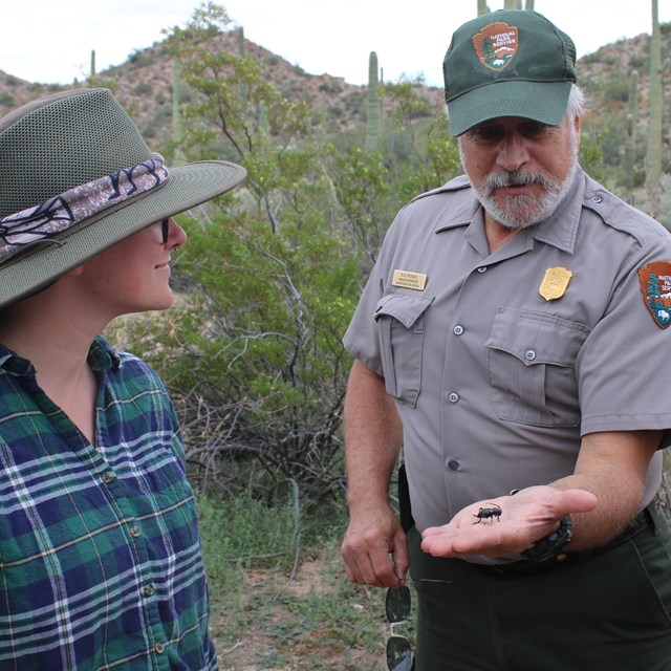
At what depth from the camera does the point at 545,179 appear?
2.17 metres

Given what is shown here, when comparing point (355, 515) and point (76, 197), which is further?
point (355, 515)

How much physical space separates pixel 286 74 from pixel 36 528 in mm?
44978

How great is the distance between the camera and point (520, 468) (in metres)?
2.08

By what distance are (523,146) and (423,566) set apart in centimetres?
120

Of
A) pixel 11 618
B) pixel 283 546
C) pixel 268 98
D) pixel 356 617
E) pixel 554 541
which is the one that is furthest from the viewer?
pixel 268 98

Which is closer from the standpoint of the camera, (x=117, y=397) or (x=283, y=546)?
(x=117, y=397)

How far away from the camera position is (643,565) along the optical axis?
209 centimetres

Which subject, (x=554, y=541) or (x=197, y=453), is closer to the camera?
(x=554, y=541)

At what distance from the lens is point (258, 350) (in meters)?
5.10

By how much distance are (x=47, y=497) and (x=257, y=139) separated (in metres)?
6.06

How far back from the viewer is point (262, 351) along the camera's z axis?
512 cm

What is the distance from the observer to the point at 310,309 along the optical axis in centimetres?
522

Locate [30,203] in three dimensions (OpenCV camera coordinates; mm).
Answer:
(-593, -256, 1613)

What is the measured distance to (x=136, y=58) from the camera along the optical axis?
1719 inches

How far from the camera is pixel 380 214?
21.9 ft

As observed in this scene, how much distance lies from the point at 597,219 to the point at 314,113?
6.27 meters

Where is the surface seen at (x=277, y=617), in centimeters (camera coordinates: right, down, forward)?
(-28, 138, 405)

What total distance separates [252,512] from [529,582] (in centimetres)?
297

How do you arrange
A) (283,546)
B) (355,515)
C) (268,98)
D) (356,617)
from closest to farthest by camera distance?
(355,515)
(356,617)
(283,546)
(268,98)

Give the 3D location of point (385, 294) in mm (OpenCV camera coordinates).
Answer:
(149, -124, 2488)

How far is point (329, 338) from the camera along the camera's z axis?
16.9 feet

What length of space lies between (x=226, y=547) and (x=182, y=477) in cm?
266
